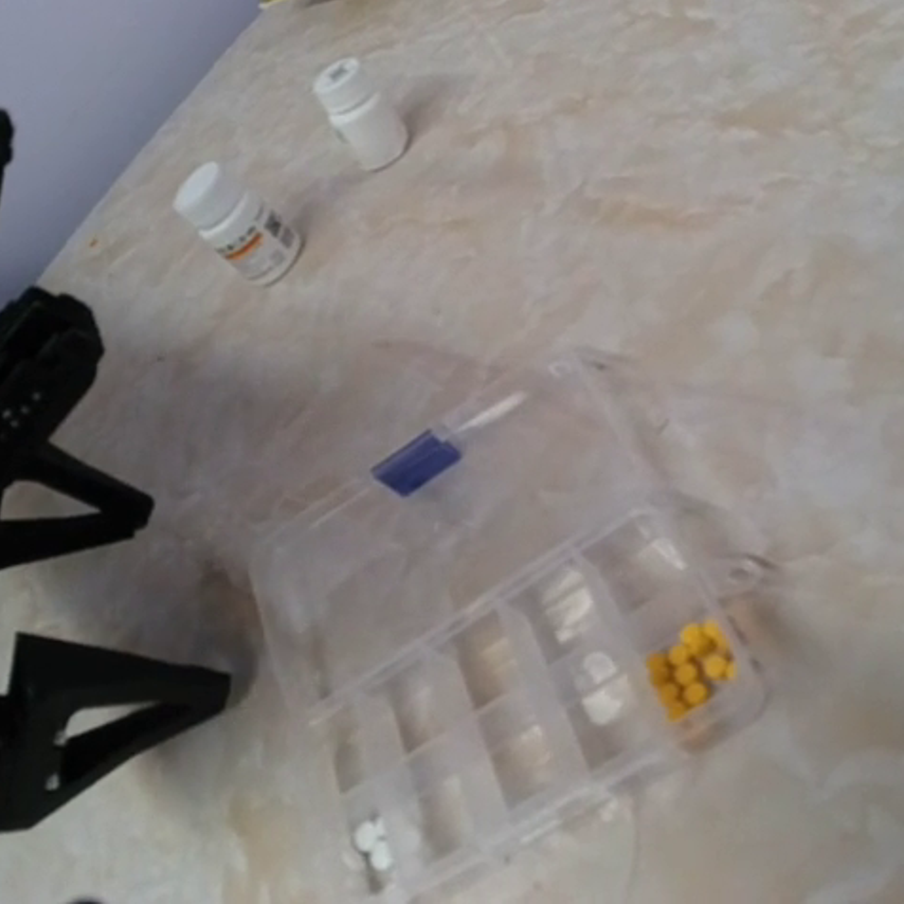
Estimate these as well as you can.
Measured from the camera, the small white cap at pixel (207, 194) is 0.415 m away.
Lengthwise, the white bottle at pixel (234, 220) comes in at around 0.063 m.
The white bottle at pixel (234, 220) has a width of 0.032 m.
